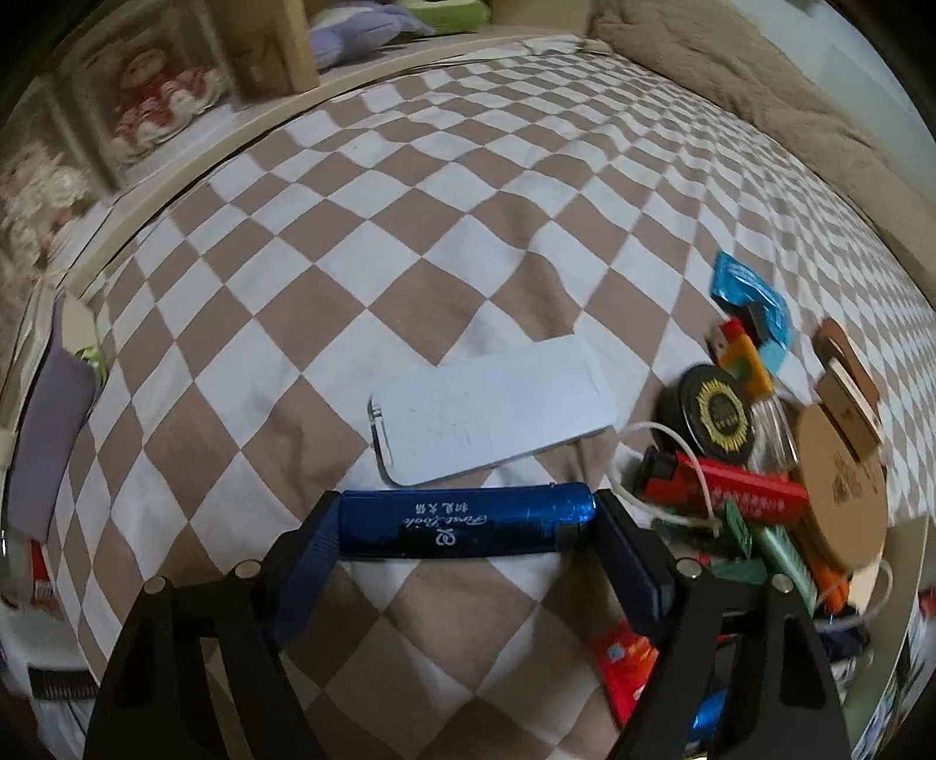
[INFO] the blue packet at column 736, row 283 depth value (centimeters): 16.9
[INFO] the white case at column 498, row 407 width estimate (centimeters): 3.9
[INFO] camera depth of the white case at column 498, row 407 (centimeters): 12.6
